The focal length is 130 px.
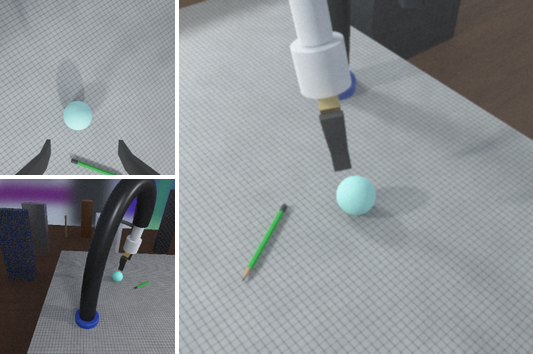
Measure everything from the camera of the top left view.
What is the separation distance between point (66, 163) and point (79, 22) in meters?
0.308

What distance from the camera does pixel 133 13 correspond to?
332mm

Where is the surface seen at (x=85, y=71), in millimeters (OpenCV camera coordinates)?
(-6, -36, 300)

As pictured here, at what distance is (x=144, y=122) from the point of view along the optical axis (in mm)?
339

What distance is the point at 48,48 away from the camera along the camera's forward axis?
10.96 inches

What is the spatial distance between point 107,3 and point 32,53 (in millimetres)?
203

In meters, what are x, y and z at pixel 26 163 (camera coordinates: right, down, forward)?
(-0.127, 0.157, 0.264)

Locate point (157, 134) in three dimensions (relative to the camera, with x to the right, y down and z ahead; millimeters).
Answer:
(169, 116, 348)

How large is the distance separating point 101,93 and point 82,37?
0.131 meters

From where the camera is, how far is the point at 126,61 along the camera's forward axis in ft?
1.070

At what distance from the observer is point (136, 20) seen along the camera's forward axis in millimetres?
334

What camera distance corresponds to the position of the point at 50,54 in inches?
11.00

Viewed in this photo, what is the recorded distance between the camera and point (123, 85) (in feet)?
1.064

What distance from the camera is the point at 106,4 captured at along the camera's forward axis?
1.029ft

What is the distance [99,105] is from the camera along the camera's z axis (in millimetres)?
308
